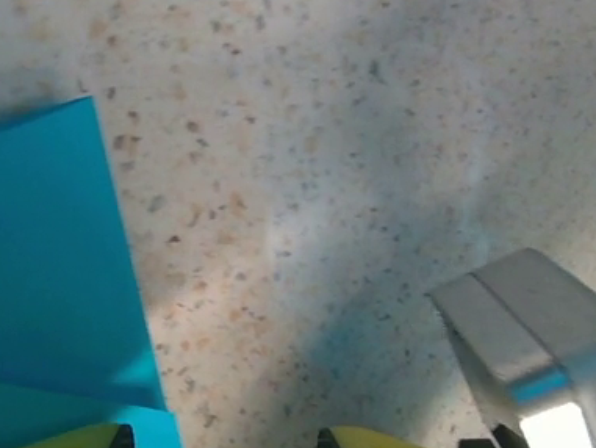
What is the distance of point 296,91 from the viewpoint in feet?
0.415

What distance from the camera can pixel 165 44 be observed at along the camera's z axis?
0.099 m

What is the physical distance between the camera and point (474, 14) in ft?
0.586

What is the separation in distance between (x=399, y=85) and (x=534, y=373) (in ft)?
0.267

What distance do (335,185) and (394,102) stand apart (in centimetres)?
2.9

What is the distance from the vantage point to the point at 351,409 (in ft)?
0.562

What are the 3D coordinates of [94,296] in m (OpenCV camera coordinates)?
(-0.032, 0.011, 0.092)

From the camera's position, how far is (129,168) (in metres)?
0.098

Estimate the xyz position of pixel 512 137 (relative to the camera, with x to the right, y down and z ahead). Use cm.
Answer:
(7.2, -2.9, 21.7)

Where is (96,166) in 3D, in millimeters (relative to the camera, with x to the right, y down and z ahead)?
(-30, -9, 89)

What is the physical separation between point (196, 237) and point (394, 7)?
0.076 meters

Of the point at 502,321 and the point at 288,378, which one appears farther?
the point at 288,378

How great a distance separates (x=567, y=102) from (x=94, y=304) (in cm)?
21.6

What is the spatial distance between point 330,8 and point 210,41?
0.035 m

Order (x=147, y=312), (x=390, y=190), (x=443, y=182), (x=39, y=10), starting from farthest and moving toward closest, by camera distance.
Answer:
(x=443, y=182)
(x=390, y=190)
(x=147, y=312)
(x=39, y=10)

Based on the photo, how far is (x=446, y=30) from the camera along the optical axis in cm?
16.8

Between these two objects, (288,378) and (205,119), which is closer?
(205,119)

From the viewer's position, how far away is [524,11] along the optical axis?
203mm

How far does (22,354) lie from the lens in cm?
8.4

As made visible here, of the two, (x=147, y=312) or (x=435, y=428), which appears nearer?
(x=147, y=312)

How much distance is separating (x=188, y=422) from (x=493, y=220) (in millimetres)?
138

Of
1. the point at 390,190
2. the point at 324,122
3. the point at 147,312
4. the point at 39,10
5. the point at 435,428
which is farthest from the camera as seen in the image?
the point at 435,428

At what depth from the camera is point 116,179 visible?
0.318ft
